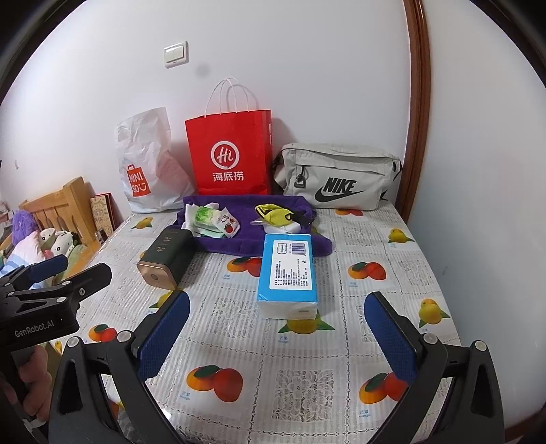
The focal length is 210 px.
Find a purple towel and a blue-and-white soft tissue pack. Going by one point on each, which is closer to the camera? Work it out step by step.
Purple towel: pixel (247, 242), depth ≈ 43.1 cm
Blue-and-white soft tissue pack: pixel (287, 286), depth ≈ 30.8 cm
Compare the depths: 30.8 < 43.1
Closer: blue-and-white soft tissue pack
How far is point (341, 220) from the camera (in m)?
0.554
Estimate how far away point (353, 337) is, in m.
0.283
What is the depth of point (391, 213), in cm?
58.2
